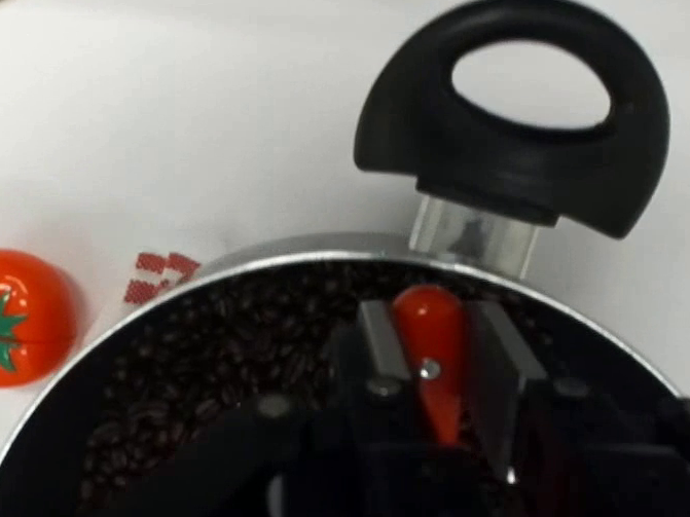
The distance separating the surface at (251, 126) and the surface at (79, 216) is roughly 8.5cm.
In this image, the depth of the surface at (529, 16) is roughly 19.2cm.
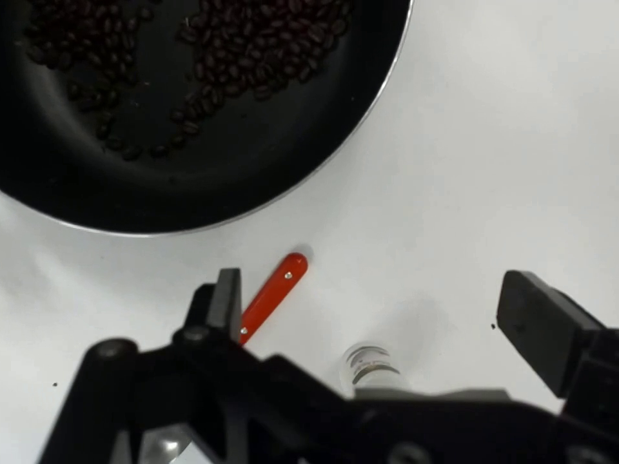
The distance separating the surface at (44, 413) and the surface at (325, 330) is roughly 22.4cm.
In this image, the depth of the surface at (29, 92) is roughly 30.8cm.
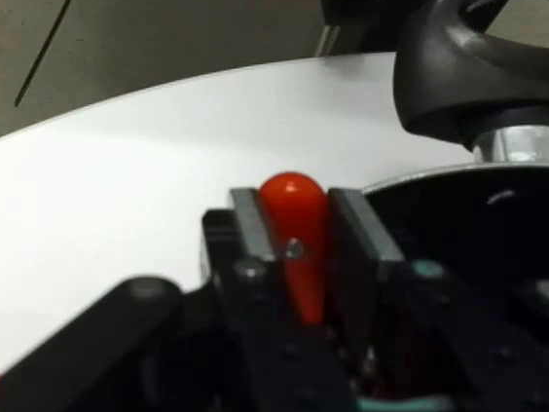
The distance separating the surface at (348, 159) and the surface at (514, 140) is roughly 10.7cm.
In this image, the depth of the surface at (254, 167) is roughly 29.4cm.
